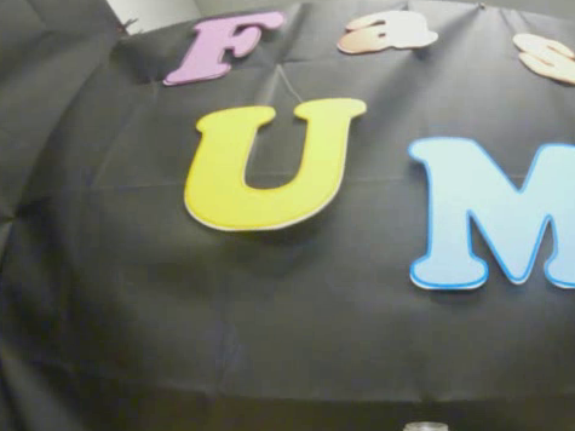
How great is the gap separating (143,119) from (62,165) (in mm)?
231

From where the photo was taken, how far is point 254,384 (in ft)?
1.742

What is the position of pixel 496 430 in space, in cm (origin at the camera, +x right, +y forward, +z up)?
(29.5, 41.2, -34.5)

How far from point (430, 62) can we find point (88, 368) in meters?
1.011

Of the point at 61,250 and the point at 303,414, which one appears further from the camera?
the point at 61,250

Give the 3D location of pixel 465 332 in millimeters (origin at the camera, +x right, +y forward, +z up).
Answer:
(255, 487, -186)

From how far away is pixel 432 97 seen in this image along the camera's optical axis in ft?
2.386

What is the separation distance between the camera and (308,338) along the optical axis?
54.3 centimetres

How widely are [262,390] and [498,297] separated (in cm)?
39.5

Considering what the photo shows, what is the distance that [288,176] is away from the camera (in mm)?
697

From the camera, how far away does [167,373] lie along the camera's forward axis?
57.1 cm

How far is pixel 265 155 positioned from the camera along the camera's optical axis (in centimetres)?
73.4

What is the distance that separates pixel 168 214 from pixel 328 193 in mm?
295

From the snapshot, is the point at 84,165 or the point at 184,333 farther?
the point at 84,165

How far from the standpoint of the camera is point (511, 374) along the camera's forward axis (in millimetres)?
439

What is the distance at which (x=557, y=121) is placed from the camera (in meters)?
0.640

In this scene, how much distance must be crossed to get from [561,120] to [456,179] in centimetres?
32.4

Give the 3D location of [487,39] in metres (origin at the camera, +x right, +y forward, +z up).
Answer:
(0.465, 0.816, 0.555)

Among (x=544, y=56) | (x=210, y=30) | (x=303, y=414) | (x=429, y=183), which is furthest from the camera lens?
(x=210, y=30)

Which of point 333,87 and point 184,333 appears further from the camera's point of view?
point 333,87

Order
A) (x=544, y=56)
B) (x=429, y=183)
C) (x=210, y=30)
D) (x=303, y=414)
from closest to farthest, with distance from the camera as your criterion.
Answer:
(x=303, y=414)
(x=429, y=183)
(x=544, y=56)
(x=210, y=30)

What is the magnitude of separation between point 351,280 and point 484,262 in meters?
0.209

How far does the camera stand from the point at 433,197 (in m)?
0.596
